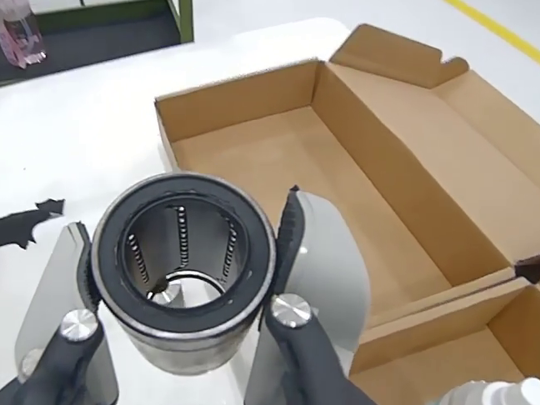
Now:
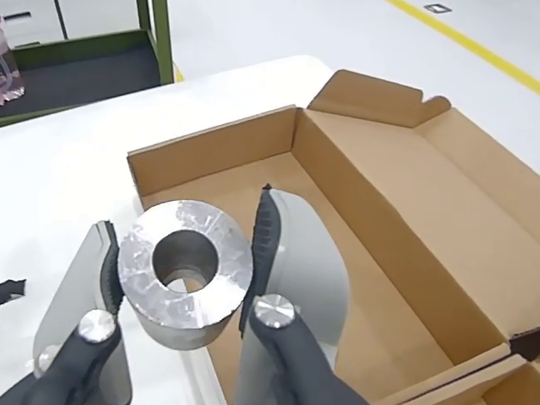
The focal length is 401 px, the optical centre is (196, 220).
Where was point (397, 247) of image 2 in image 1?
[411, 188]
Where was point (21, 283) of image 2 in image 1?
[60, 203]
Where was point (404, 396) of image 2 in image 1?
[409, 309]
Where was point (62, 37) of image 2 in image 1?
[81, 5]
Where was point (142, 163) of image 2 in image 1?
[169, 109]
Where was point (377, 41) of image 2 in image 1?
[396, 18]
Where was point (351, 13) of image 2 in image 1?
out of view
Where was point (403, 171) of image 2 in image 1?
[419, 122]
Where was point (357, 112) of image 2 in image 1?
[376, 69]
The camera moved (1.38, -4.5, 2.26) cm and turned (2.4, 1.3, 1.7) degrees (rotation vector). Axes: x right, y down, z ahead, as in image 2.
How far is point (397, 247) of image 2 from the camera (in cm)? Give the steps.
In image 1: (411, 188)
Lens distortion: too large to triangulate
Depth ≈ 35.8 cm
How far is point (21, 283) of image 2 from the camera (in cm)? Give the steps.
In image 1: (60, 203)
Lens distortion: small
Without the rotation = (60, 203) rotated by (-2.4, -1.3, -1.7) degrees = (50, 224)
Parallax in y = 224 − 283 = -59 px
Pixels from centre = 224 − 220 = 4 px
Depth = (focal length × move down − pixels from centre × move ahead) ÷ parallax = (401 × (-4.5) − 4 × 2.26) ÷ (-59) = (-1804.5 − 9.04) ÷ (-59) = -1813.54 ÷ (-59) = 30.7 cm
